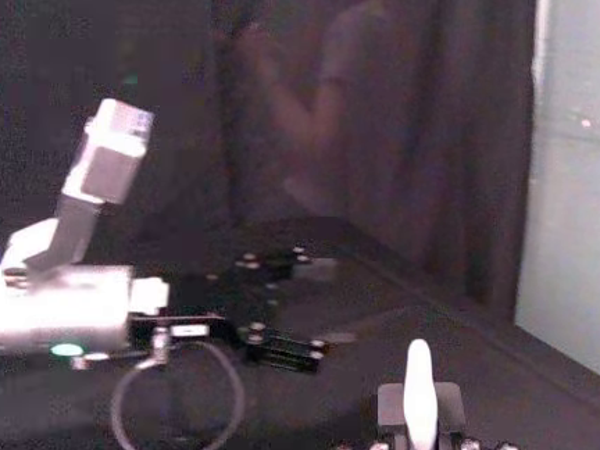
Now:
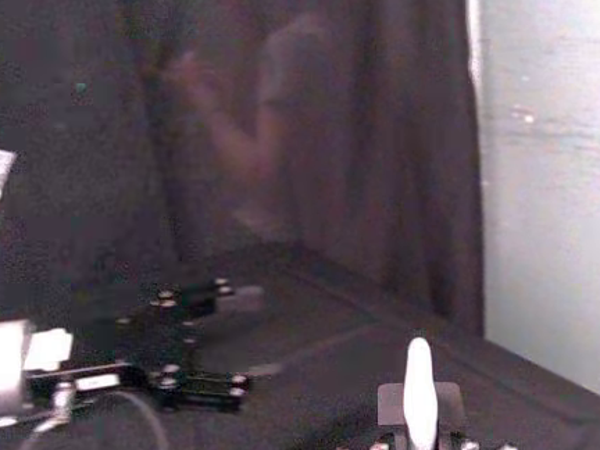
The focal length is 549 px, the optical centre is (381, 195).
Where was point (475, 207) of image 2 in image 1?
[521, 204]
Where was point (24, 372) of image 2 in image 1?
[129, 314]
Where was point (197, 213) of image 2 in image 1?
[253, 180]
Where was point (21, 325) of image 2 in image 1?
[128, 270]
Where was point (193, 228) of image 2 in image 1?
[248, 194]
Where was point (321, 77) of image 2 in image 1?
[386, 60]
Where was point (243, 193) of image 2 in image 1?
[298, 166]
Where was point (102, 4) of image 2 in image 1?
out of view
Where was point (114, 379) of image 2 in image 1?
[204, 330]
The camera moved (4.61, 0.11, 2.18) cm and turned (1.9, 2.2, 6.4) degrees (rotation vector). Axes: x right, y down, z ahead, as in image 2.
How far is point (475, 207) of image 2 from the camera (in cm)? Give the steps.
Same point in image 1: (521, 204)
Lens distortion: small
Corrected for the turn = (521, 204) rotated by (-1.9, -2.2, -6.4) degrees = (500, 208)
Parallax in x = 500 - 475 = 25 px
Pixels from centre = 500 - 381 = 119 px
Depth = (focal length × move right - pixels from centre × move ahead) / parallax = (549 × 4.61 - 119 × 2.18) / 25 = (2530.89 - 259.42) / 25 = 2271.47 / 25 = 90.9 cm
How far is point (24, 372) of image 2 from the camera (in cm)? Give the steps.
Same point in image 1: (129, 314)
Lens distortion: small
Corrected for the turn = (129, 314) rotated by (-1.9, -2.2, -6.4) degrees = (117, 365)
Parallax in x = 117 - 24 = 93 px
Pixels from centre = 117 - 381 = -264 px
Depth = (focal length × move right - pixels from centre × move ahead) / parallax = (549 × 4.61 - (-264) × 2.18) / 93 = (2530.89 - (-575.52)) / 93 = 3106.41 / 93 = 33.4 cm
